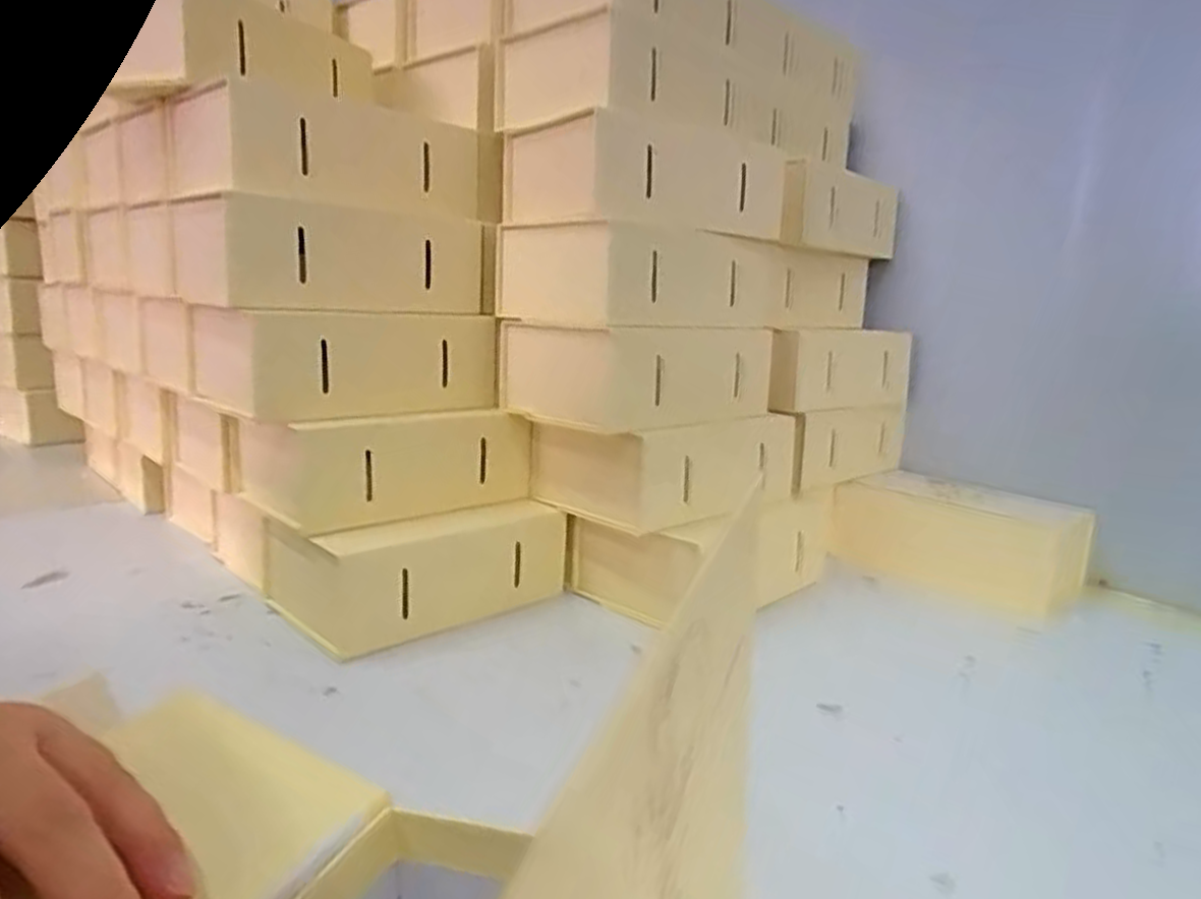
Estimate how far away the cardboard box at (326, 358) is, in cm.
50.0
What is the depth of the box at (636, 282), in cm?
53.9
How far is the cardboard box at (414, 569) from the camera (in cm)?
49.9
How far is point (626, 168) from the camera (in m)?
0.50
